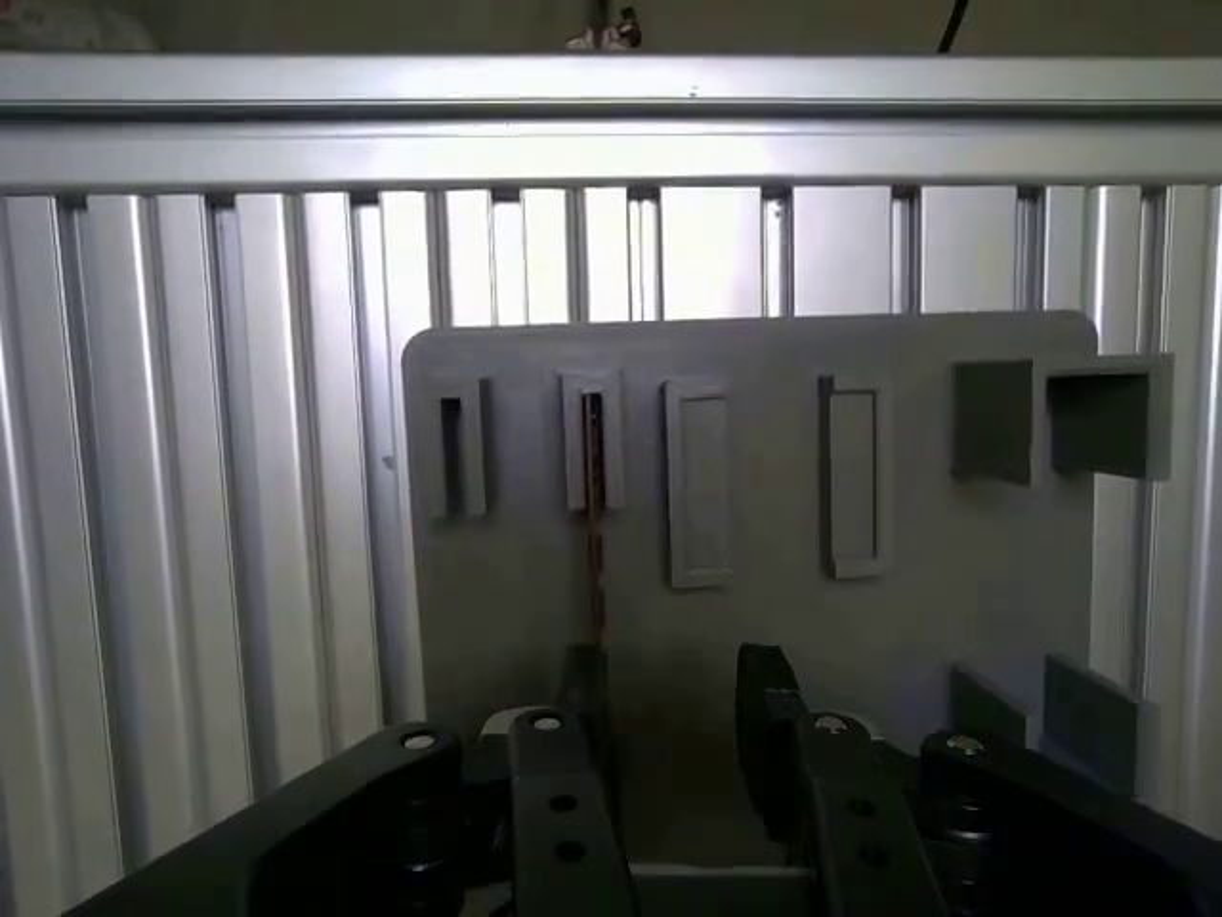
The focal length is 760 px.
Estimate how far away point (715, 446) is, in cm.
21.1
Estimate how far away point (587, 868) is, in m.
0.076
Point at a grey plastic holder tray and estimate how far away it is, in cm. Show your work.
Pixel: (860, 495)
Endpoints: (421, 600), (1088, 578)
Apparent span = √((1088 - 421)² + (600 - 578)²) = 667 px
Actual span ≈ 20.5 cm
Depth = focal length · actual span / apparent span = 760 · 20.5 / 667 = 23.4 cm
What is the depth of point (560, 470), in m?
0.214
